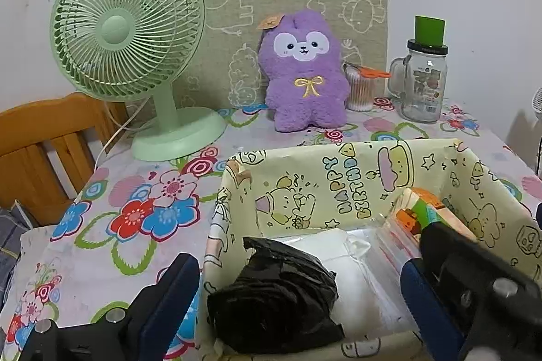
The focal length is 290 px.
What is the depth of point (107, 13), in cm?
23.3
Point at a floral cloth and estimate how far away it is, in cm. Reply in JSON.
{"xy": [133, 218], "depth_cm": 30.0}
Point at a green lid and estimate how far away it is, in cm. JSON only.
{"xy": [429, 32], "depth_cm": 38.2}
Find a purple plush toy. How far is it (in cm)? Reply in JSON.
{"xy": [302, 75], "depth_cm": 41.9}
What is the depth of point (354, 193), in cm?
23.1
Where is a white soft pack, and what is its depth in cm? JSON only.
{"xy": [351, 273], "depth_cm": 19.1}
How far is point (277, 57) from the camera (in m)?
0.427
